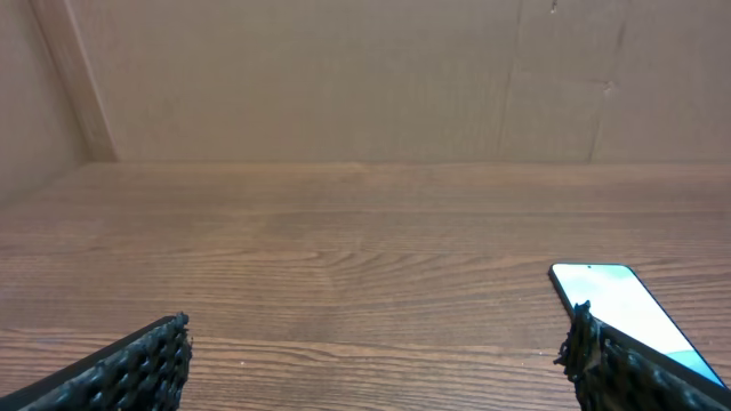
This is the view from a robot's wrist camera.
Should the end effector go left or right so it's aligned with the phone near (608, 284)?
Hmm, right.

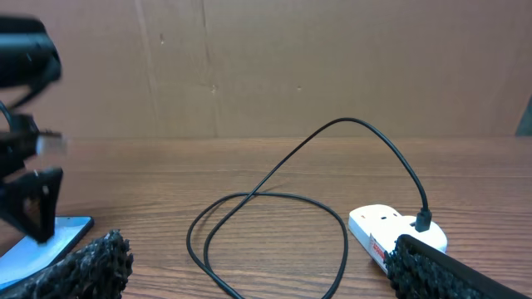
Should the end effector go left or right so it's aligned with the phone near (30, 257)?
Hmm, left.

